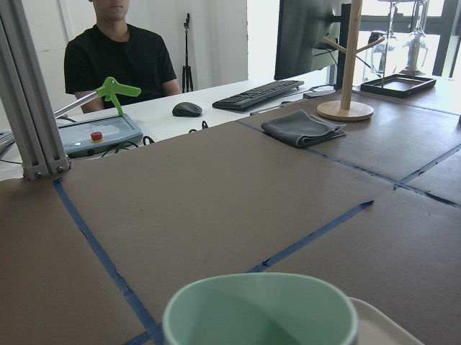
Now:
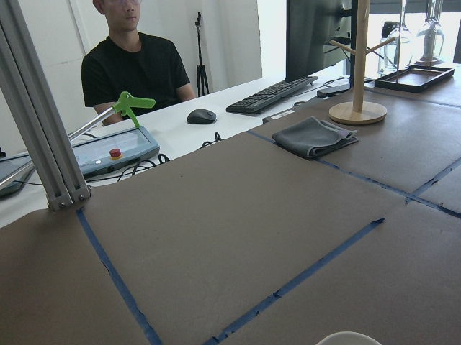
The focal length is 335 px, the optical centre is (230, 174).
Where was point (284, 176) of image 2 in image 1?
[273, 160]
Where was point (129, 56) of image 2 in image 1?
[115, 46]
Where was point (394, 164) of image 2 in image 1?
[381, 155]
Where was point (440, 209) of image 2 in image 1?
[427, 195]
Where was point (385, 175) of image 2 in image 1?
[372, 164]
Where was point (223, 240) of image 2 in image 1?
[210, 214]
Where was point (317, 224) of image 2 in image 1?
[306, 203]
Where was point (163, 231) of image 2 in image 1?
[146, 204]
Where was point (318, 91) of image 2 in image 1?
[304, 94]
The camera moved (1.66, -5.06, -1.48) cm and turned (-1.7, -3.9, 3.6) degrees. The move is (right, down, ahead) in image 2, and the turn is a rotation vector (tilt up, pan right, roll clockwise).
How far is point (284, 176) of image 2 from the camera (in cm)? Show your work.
Same point in image 1: (273, 160)
Lens distortion: small
Corrected for the turn = (273, 160) rotated by (1.7, 3.9, -3.6) degrees = (295, 146)
Disparity in y = 146 - 176 = -30 px
Pixels from centre = 146 - 174 = -28 px
Depth = (focal length * move down - pixels from centre * move ahead) / disparity = (335 * (-5.06) - (-28) * (-1.48)) / (-30) = (-1695.1 - 41.44) / (-30) = -1736.54 / (-30) = 57.9 cm
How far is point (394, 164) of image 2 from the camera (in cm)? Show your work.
Same point in image 1: (381, 155)
Lens distortion: small
Corrected for the turn = (381, 155) rotated by (1.7, 3.9, -3.6) degrees = (408, 134)
Disparity in y = 134 - 164 = -30 px
Pixels from centre = 134 - 174 = -40 px
Depth = (focal length * move down - pixels from centre * move ahead) / disparity = (335 * (-5.06) - (-40) * (-1.48)) / (-30) = (-1695.1 - 59.2) / (-30) = -1754.3 / (-30) = 58.5 cm
